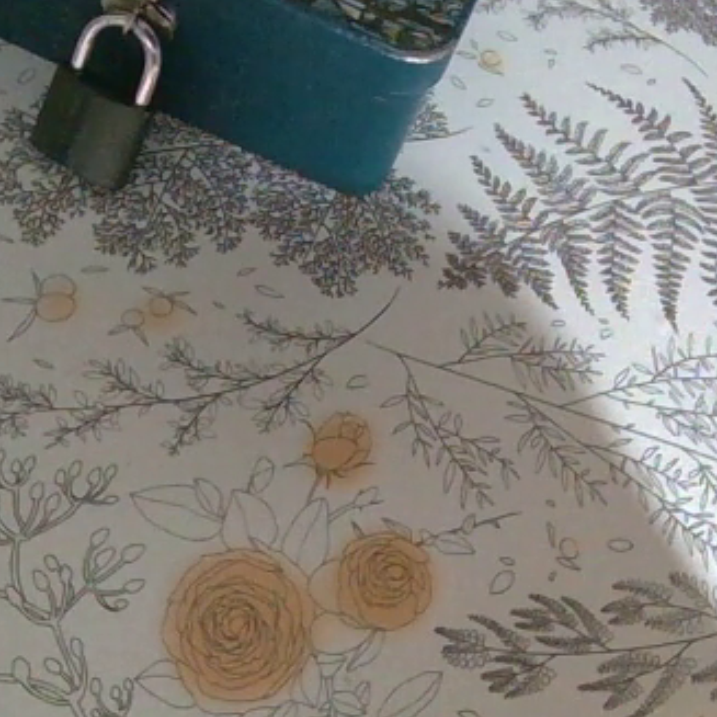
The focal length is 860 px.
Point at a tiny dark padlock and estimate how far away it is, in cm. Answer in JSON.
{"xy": [90, 132], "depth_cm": 25.5}
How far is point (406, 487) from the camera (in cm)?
24.9
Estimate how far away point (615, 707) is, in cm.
23.4
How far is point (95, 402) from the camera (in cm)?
24.2
